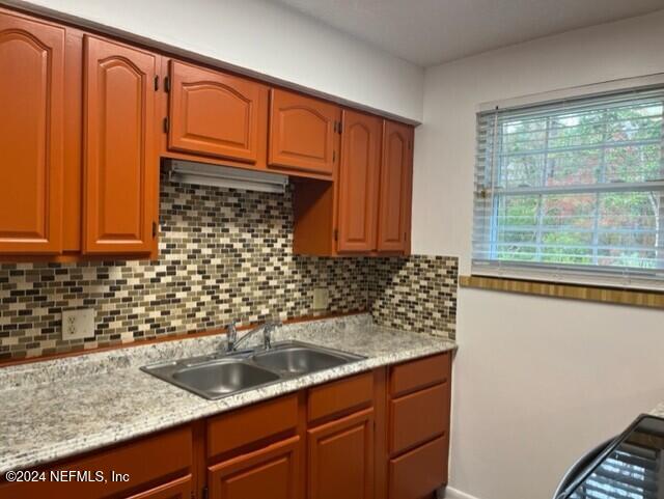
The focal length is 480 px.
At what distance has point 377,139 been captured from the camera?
2.56 meters

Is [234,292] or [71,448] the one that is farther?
[234,292]

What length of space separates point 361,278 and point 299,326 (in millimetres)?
587

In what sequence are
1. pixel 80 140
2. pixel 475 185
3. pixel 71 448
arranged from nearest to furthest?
pixel 71 448
pixel 80 140
pixel 475 185

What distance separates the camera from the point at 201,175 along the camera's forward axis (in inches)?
77.7

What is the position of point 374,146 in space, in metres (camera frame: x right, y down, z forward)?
(0.22, -0.55, 2.54)

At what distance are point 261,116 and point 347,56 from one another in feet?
1.95

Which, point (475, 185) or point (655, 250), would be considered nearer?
point (655, 250)

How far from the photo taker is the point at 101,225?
1.58 m

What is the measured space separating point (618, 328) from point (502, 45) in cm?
146

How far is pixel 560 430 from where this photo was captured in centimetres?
224

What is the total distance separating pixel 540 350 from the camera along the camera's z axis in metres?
2.30

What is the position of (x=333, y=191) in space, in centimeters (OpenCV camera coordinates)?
(1, -29, 237)

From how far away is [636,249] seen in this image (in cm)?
205

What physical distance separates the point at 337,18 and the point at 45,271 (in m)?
1.59

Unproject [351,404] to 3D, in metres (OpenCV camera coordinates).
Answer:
(0.08, 0.67, 2.06)

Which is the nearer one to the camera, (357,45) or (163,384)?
(163,384)

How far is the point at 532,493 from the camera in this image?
2.32 meters

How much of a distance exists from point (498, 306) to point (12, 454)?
2.09 meters

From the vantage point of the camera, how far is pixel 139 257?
1691mm

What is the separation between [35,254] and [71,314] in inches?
15.7

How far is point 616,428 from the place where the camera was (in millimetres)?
2092

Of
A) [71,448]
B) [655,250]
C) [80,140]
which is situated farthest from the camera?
[655,250]
